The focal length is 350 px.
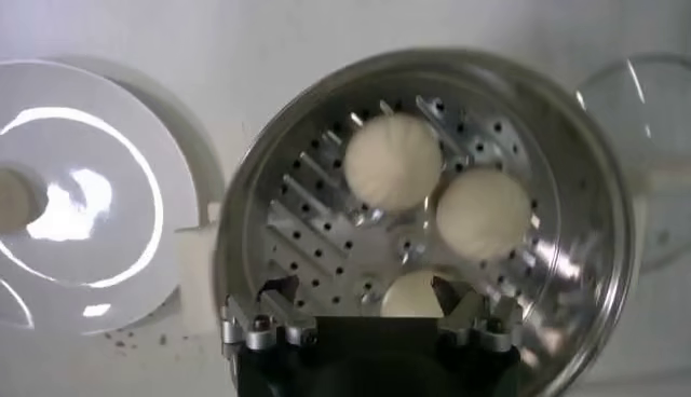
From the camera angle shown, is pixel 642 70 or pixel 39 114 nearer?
pixel 39 114

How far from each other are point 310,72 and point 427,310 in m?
0.293

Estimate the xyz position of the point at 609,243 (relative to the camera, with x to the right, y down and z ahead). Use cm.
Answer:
(19.8, 3.3, 26.7)

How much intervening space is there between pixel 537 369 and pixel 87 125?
1.709ft

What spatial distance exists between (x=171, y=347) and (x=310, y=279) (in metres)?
0.285

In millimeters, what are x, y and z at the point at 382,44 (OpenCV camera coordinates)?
(39, -183, 416)

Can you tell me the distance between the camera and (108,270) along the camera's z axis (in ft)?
1.450

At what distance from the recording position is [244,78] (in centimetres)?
41.1

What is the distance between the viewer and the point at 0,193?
1.318 ft

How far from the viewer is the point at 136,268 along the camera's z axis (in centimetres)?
44.2

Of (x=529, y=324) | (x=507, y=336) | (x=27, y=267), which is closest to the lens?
(x=507, y=336)

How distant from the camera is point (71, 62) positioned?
0.392 meters

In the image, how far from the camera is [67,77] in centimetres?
38.2

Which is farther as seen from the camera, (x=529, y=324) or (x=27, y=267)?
(x=27, y=267)

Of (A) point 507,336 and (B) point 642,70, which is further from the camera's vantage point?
(B) point 642,70

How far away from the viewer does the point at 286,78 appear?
415mm

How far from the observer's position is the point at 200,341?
473 mm

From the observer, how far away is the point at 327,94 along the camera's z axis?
0.232 metres

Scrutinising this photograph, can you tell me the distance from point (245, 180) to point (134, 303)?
325 mm

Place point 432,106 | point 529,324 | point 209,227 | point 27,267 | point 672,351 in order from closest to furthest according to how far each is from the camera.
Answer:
point 209,227
point 432,106
point 529,324
point 27,267
point 672,351

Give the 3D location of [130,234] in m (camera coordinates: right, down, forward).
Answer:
(-0.272, 0.043, 0.435)

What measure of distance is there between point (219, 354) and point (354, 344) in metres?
0.405

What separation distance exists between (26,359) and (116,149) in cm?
30.9
